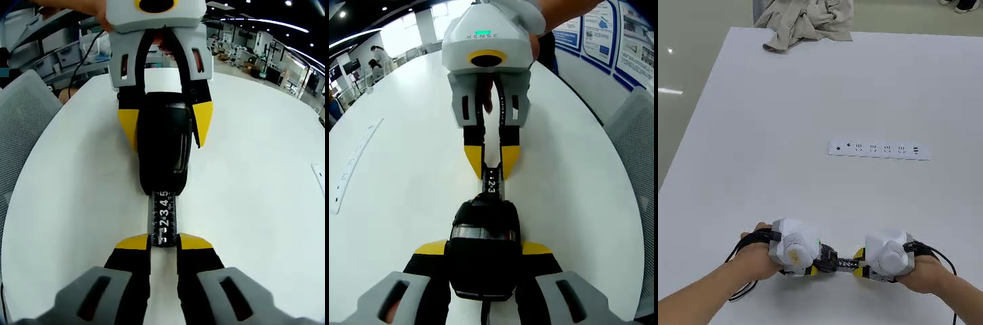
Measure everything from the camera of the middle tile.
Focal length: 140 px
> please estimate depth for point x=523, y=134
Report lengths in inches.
9.5
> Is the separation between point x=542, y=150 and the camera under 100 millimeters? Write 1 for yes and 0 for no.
0
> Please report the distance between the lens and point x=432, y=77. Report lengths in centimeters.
49.7
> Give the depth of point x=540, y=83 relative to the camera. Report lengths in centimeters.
39.2
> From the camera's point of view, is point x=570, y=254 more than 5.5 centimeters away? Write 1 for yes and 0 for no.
1
